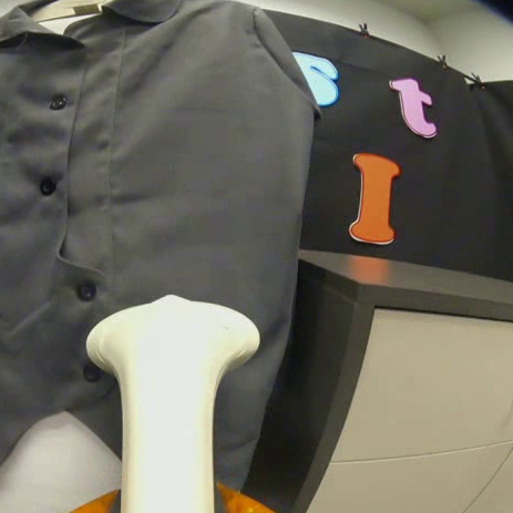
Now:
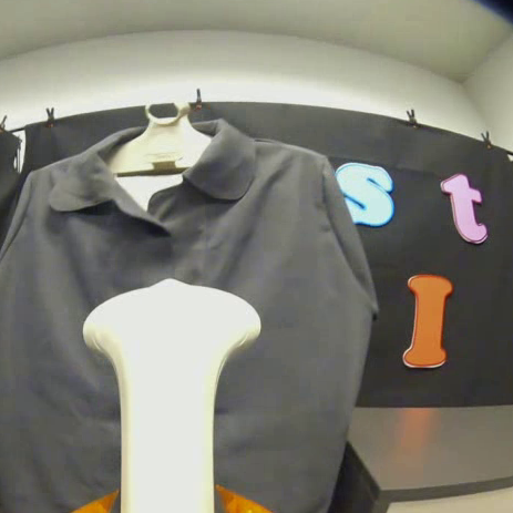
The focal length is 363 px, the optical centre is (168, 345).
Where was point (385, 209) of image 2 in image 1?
[329, 93]
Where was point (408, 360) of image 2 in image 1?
[354, 233]
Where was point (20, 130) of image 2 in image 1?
out of view
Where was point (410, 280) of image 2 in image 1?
[355, 157]
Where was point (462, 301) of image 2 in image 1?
[410, 189]
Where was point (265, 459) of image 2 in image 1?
[198, 259]
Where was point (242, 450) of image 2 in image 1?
[167, 248]
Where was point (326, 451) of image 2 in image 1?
[275, 249]
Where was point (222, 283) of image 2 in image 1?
[138, 79]
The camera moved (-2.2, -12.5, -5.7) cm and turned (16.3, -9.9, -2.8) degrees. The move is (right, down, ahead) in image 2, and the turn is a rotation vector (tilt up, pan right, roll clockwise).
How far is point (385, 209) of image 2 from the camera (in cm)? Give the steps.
Same point in image 1: (329, 93)
Lens distortion: too large to triangulate
Estimated depth ≈ 95.1 cm
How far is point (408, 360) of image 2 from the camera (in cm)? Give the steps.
Same point in image 1: (354, 233)
Lens distortion: too large to triangulate
Estimated depth ≈ 97.5 cm
